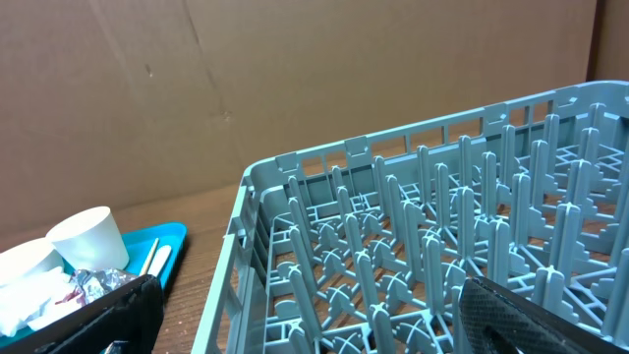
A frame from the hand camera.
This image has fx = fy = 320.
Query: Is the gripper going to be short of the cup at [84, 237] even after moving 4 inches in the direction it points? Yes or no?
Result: Yes.
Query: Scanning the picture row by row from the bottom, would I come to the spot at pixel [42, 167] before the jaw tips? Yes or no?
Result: No.
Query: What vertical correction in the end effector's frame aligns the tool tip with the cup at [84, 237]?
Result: Down by 6.3 inches.
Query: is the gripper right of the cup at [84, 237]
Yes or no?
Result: Yes.
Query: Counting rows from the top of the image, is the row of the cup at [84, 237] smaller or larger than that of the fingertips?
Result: Smaller.
